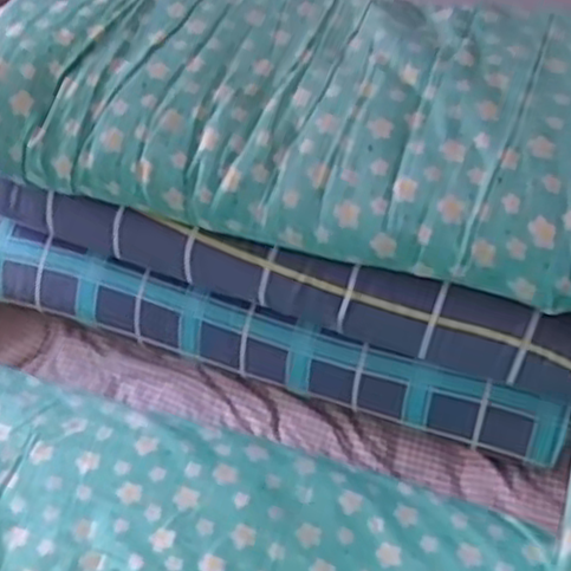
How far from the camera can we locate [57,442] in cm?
107.8

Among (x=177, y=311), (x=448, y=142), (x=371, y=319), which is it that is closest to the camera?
(x=448, y=142)

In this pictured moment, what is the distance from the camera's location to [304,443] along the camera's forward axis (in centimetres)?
113.5

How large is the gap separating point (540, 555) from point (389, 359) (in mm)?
281

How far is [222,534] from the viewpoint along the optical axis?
3.263 ft

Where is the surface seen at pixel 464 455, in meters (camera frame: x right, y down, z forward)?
(0.233, 0.221, 1.092)

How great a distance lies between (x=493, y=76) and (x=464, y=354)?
32.3 cm

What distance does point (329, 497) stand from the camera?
1034mm

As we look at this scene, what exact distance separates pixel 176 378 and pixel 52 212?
296 mm

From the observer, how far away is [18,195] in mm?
1081

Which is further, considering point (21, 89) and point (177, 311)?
point (177, 311)

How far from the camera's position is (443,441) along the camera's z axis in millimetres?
1089

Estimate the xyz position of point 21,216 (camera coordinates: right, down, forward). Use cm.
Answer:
(-35.5, -9.3, 111.1)

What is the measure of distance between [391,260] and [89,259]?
44.5 cm

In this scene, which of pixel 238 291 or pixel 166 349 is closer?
pixel 238 291

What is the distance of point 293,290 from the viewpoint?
1.00 meters

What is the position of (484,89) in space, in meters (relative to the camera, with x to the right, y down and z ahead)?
(0.224, -0.221, 0.909)

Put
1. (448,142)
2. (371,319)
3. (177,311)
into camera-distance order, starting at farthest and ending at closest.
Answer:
1. (177,311)
2. (371,319)
3. (448,142)

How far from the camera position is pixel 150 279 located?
1095 mm

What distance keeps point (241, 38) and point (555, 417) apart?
1.984 feet

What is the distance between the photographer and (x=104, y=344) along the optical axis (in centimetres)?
122.2

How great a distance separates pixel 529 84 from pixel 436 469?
50.8cm
